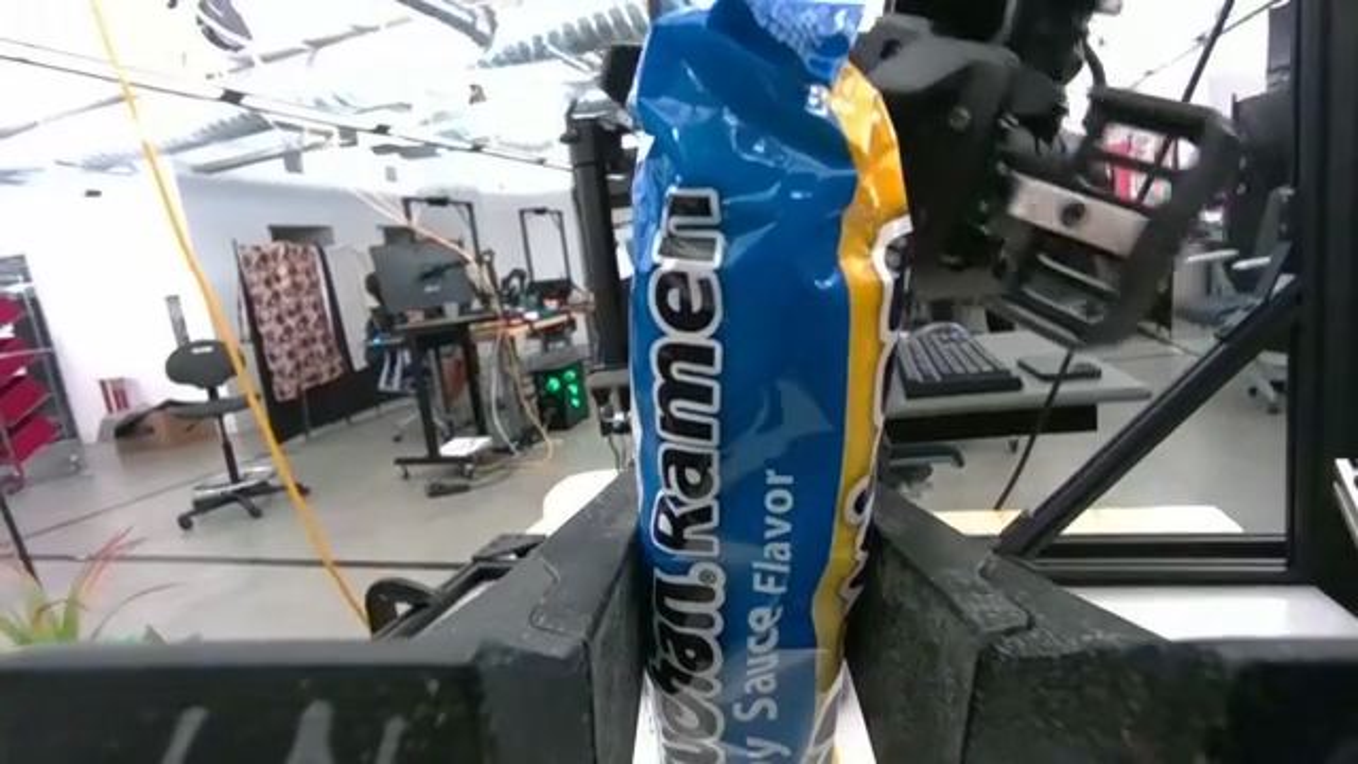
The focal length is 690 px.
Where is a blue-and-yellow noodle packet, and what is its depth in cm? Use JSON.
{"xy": [771, 187], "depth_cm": 6.3}
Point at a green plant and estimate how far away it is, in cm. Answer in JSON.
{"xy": [45, 622], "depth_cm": 31.5}
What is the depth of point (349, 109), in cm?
493.6
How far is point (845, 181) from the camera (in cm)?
6.3
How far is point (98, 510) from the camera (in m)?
4.350
